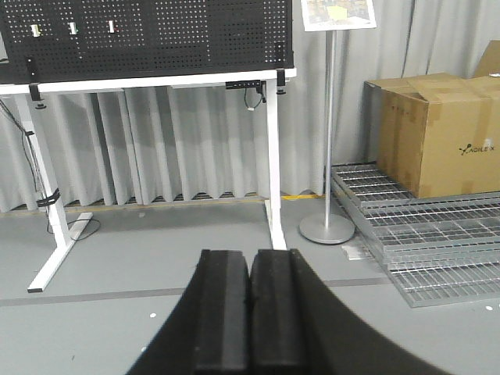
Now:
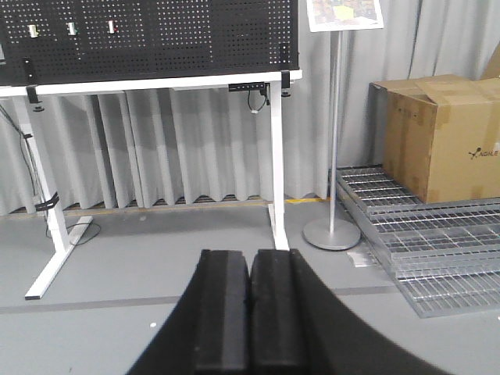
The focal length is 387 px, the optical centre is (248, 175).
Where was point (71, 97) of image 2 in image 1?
[71, 95]
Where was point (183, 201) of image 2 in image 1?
[181, 198]
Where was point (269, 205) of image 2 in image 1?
[266, 202]
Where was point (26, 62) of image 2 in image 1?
[29, 60]
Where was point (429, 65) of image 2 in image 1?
[422, 64]
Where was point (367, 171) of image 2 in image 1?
[362, 168]
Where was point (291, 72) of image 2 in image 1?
[286, 70]
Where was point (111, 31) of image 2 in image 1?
[111, 31]
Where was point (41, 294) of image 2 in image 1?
[44, 287]
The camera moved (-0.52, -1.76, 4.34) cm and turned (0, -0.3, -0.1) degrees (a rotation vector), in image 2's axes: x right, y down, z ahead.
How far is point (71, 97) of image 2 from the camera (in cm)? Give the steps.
Same point in image 1: (71, 95)
Lens distortion: small
Corrected for the turn = (71, 95) rotated by (0, 0.3, 0.1) degrees = (74, 95)
Shift in x = 74 − 71 = 3 px, too small to triangulate
Depth ≈ 200.8 cm
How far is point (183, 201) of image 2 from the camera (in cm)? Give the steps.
Same point in image 1: (181, 198)
Lens distortion: small
Corrected for the turn = (181, 198) rotated by (0, 0.3, 0.1) degrees = (183, 198)
Shift in y = 198 − 201 = -3 px, too small to triangulate
Depth ≈ 226.7 cm
